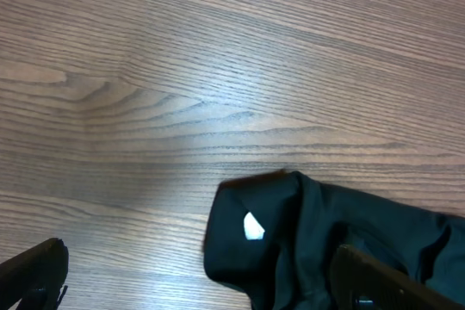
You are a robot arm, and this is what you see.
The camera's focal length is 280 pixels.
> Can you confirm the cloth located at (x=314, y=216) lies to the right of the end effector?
Yes
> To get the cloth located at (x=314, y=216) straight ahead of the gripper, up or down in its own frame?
Down
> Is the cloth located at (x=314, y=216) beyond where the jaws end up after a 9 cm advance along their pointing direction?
Yes
